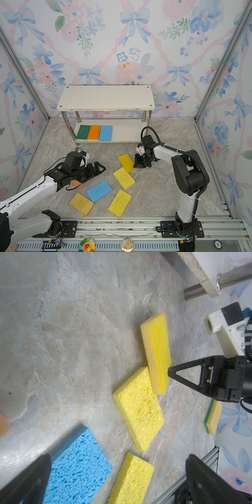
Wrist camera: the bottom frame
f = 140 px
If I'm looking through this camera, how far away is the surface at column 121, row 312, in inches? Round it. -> ~8 in
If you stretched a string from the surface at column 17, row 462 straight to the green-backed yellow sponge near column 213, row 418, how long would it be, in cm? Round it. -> ~57 cm
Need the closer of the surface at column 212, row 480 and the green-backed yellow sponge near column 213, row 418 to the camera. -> The surface at column 212, row 480
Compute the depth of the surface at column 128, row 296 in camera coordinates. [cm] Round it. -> ~22 cm
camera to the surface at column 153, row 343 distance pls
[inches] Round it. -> ~9 in
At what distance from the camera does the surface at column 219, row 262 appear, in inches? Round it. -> ~12 in
